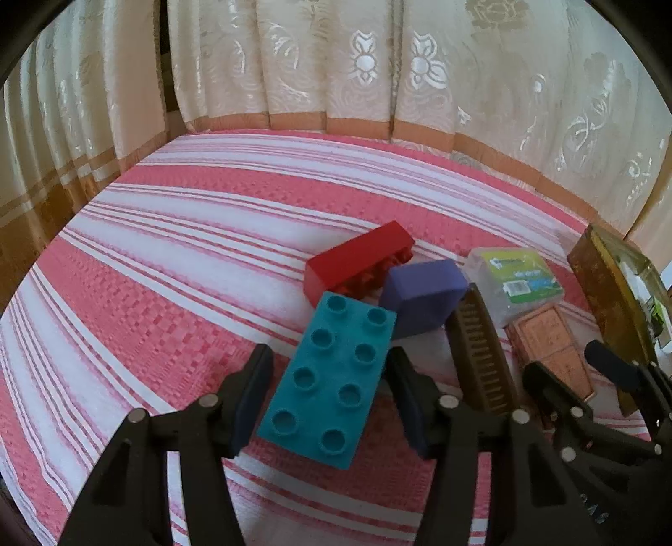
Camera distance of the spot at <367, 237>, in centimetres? I'd say 13.6 centimetres.
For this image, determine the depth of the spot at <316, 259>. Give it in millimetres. 125 millimetres.
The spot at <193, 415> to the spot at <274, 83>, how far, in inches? 16.1 inches
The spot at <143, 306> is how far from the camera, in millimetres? That's 139 millimetres.
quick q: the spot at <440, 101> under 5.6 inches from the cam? no
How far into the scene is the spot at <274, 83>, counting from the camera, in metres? It's about 0.287 metres away.
